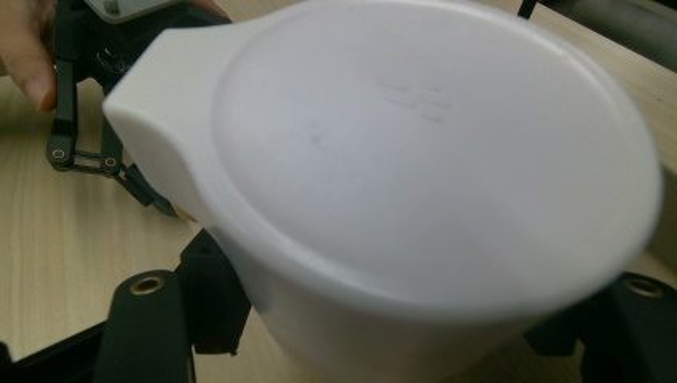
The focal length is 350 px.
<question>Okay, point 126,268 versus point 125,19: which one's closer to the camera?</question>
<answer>point 125,19</answer>
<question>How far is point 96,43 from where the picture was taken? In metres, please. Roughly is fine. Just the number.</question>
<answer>0.18</answer>
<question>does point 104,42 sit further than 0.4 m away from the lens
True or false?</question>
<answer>False.</answer>
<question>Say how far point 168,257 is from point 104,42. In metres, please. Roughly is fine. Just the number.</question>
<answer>0.12</answer>
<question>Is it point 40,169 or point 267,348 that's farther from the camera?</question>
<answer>point 40,169</answer>
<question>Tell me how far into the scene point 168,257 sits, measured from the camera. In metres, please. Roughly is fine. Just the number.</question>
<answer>0.20</answer>
